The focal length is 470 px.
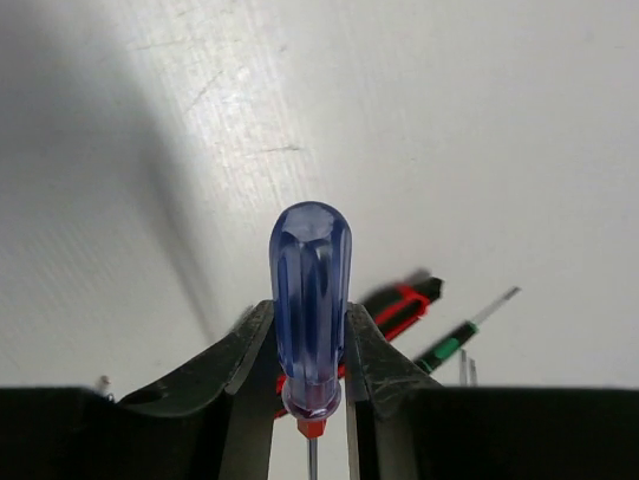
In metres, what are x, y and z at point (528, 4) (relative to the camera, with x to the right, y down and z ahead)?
(0.126, -0.142, 0.281)

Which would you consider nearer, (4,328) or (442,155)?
(4,328)

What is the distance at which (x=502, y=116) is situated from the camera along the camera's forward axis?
0.304 metres

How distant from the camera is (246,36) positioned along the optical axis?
0.229 m

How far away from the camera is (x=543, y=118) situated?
31.7 centimetres

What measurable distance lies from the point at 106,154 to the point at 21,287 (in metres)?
0.080

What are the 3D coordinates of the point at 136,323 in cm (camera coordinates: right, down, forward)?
(-10.3, 4.7, 26.0)

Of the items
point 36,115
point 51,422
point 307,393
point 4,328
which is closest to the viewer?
point 51,422

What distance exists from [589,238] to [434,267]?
6.16 inches

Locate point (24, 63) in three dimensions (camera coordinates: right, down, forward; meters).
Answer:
(-0.125, -0.074, 0.200)

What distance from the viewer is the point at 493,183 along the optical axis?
0.321 meters

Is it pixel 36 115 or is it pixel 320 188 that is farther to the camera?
pixel 320 188

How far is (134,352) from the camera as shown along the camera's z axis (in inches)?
10.47

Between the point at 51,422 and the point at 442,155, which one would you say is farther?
the point at 442,155

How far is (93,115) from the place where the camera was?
0.217m

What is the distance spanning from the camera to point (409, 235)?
12.22 inches

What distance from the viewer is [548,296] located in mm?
390

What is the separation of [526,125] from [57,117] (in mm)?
278

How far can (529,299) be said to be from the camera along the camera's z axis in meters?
0.382

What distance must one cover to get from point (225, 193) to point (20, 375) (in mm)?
146

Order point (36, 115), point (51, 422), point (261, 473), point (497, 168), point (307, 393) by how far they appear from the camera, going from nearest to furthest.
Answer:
point (51, 422), point (261, 473), point (307, 393), point (36, 115), point (497, 168)

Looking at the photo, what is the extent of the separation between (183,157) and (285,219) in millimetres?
144

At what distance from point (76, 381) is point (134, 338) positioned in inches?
1.56
